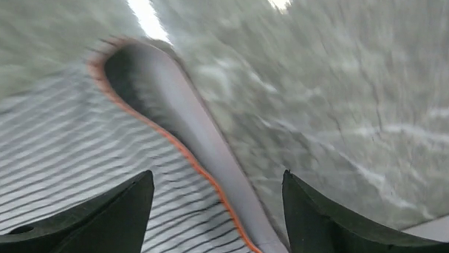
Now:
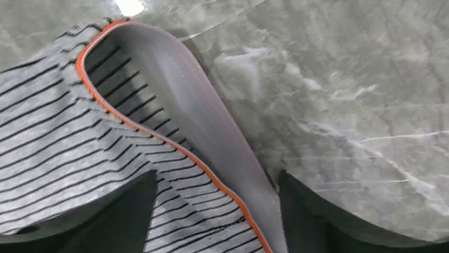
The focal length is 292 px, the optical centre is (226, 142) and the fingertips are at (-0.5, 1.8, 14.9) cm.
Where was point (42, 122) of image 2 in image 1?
[67, 114]
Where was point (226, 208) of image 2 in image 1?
[206, 192]
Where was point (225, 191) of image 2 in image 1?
[206, 177]
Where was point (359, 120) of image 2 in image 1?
[310, 117]
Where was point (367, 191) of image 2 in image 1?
[326, 181]
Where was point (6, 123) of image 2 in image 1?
[40, 116]
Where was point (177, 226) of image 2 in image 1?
[167, 209]
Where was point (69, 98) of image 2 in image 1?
[90, 95]
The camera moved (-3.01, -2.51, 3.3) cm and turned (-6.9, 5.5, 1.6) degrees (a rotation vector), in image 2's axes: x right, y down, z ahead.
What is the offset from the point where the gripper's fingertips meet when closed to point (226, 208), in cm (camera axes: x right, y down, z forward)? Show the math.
In image 1: (206, 192)
Lens distortion: small
With the camera's turn undone = (206, 192) rotated by (6.9, -5.5, -1.6) degrees = (179, 158)
Parallax in y = 158 − 208 = -50 px
Pixels from centre = 158 − 142 = 16 px
Depth = (focal length × move down − pixels from centre × move ahead) / parallax = (292 × (-2.51) − 16 × 3.3) / (-50) = (-732.92 − 52.8) / (-50) = -785.72 / (-50) = 15.7 cm
Right of the camera = (x − centre x) × depth / focal length = (226 − 226) × 15.7 / 292 = 0.0 cm
Down from the camera = (y − centre y) × depth / focal length = (208 − 142) × 15.7 / 292 = 3.5 cm
Offset = (right, down, depth) − fingertips = (0.0, 3.5, 15.7) − (-0.5, 1.8, 14.9) = (0.5, 1.7, 0.8) cm
Would closing now pinch that exact spot? maybe
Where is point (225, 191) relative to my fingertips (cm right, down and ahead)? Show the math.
In image 1: (206, 177)
Lens distortion: small
With the camera's turn undone = (206, 177) rotated by (6.9, -5.5, -1.6) degrees = (178, 143)
Parallax in y = 143 − 191 = -48 px
Pixels from centre = 143 − 142 = 1 px
Depth = (focal length × move down − pixels from centre × move ahead) / parallax = (292 × (-2.51) − 1 × 3.3) / (-48) = (-732.92 − 3.3) / (-48) = -736.22 / (-48) = 15.3 cm
Right of the camera = (x − centre x) × depth / focal length = (225 − 226) × 15.3 / 292 = -0.1 cm
Down from the camera = (y − centre y) × depth / focal length = (191 − 142) × 15.3 / 292 = 2.6 cm
Offset = (right, down, depth) − fingertips = (-0.1, 2.6, 15.3) − (-0.5, 1.8, 14.9) = (0.4, 0.8, 0.4) cm
Would closing now pinch that exact spot? yes
